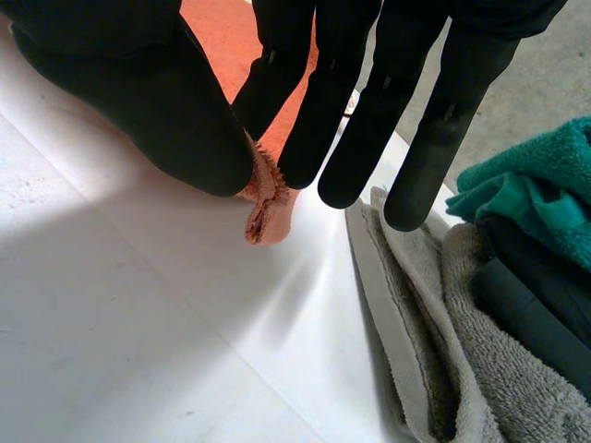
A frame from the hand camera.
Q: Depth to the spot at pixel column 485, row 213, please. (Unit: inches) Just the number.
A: 9.9
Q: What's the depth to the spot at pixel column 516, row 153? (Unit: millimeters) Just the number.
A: 243
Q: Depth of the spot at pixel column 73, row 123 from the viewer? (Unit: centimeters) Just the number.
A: 17.2
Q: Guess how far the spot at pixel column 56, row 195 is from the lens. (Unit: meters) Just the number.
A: 0.144
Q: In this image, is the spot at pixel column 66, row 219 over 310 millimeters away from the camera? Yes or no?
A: No
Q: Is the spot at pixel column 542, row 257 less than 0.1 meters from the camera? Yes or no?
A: No
